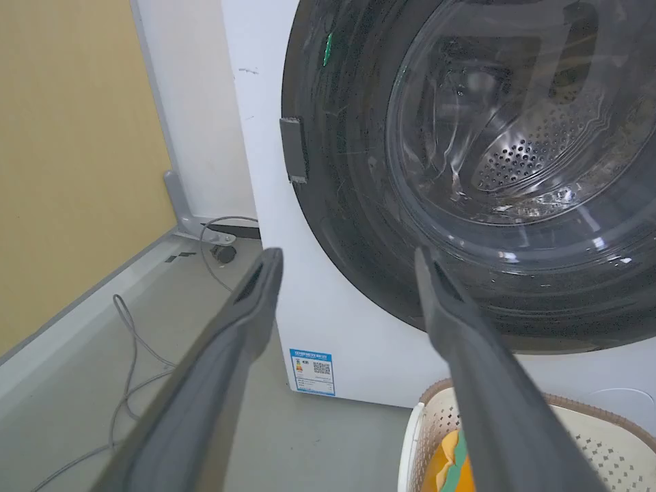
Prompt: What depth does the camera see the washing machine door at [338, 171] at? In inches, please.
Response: About 13.4 in

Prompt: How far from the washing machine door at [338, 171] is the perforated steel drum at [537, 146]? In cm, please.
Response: About 22.0 cm

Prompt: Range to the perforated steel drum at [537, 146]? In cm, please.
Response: About 34.3 cm

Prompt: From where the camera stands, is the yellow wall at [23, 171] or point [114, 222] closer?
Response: The yellow wall at [23, 171]

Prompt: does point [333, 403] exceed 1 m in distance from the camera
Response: No

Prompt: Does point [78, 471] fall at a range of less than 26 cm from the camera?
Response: No

